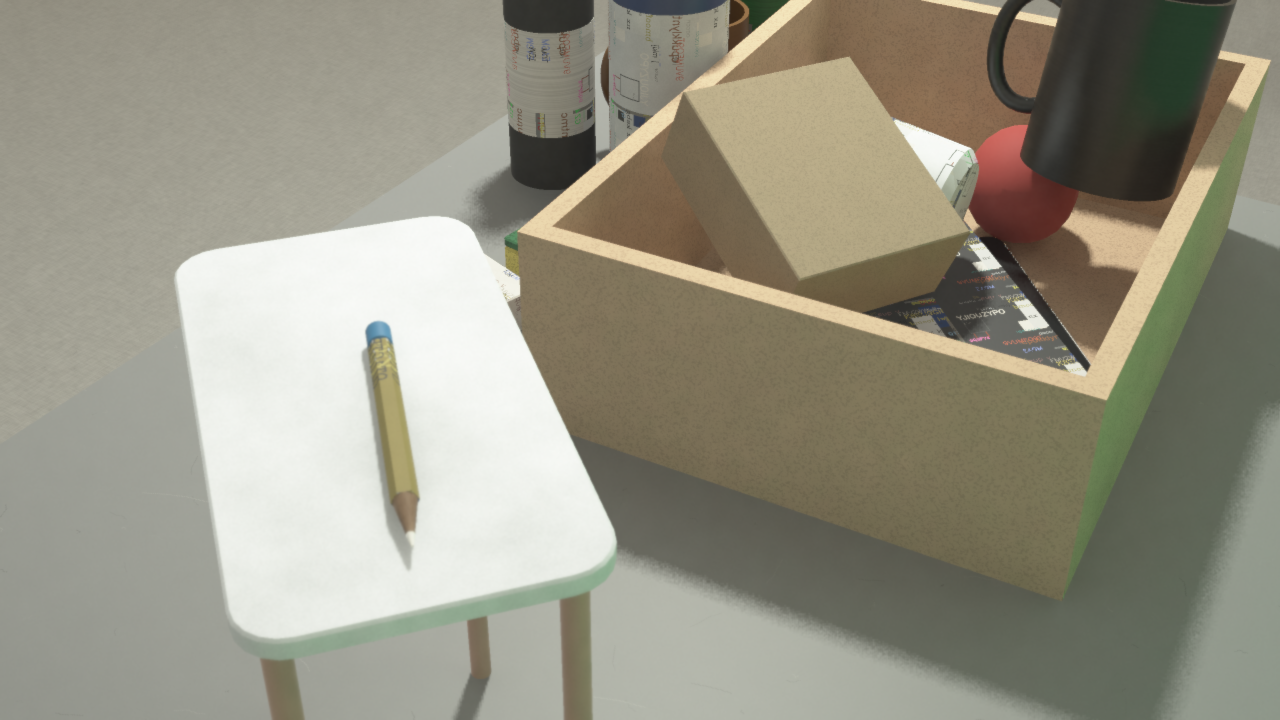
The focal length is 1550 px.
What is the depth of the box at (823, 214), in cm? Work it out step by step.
Real size ≈ 14.0 cm
Endpoints: (733, 82), (885, 304)
Size in pixels = sqrt((885 - 733)^2 + (304 - 82)^2) = 269 px
Depth = focal length * real size / size in pixels = 1550 * 14.0 / 269 = 80.7 cm
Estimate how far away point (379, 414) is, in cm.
47.6
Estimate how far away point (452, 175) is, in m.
1.084
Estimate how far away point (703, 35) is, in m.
0.951
